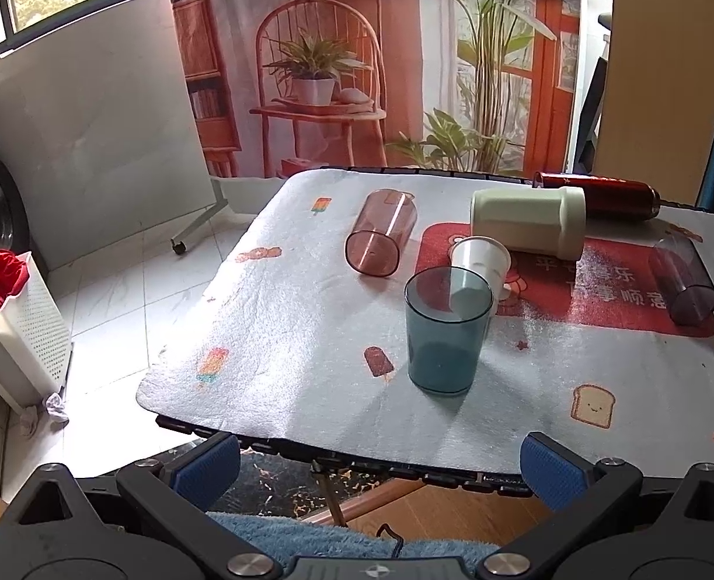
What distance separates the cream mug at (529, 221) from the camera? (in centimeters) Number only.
46.8
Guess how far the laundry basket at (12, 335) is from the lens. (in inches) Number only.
34.8
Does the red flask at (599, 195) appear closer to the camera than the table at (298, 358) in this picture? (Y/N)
N
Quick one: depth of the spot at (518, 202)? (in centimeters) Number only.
47.6
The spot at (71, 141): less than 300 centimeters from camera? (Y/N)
Y
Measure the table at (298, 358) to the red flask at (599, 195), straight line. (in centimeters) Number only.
46.7
